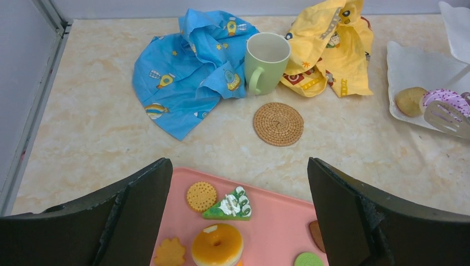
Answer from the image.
If a grasp were aimed at the exact centre of this view, on which side of the yellow cloth at (312, 68) would the gripper close, right or left? Format: JSON -> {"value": "left"}
Is the yellow cloth at (312, 68) more or less of a hazard to an arm working on the right side of the view than to one on the left? Format: JSON -> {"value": "more"}
Should an alarm that triggers when the pale green mug is right of the gripper in the camera view stay silent? Format: JSON -> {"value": "no"}
In the camera's view, which way, left or right, should the pale green mug be pushed to move it away from the gripper? Format: JSON -> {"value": "right"}
